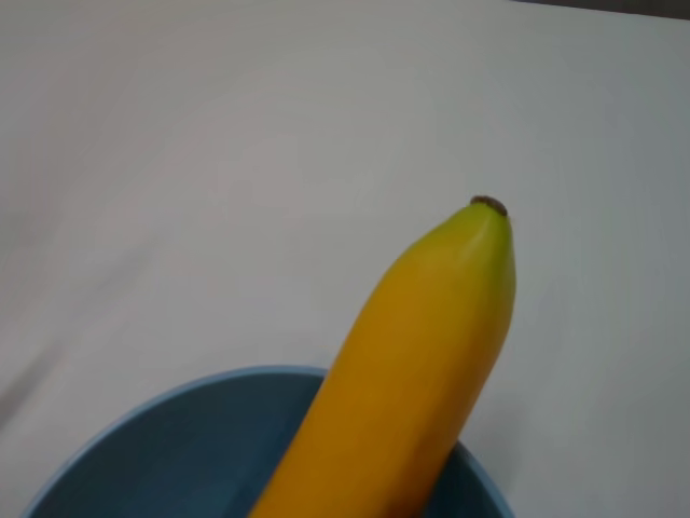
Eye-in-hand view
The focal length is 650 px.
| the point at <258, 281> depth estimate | 32 cm |
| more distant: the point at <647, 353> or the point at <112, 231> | the point at <112, 231> |
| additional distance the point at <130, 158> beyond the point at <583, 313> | 12 cm |
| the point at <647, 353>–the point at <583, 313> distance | 3 cm |
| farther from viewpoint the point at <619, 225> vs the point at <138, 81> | the point at <138, 81> |
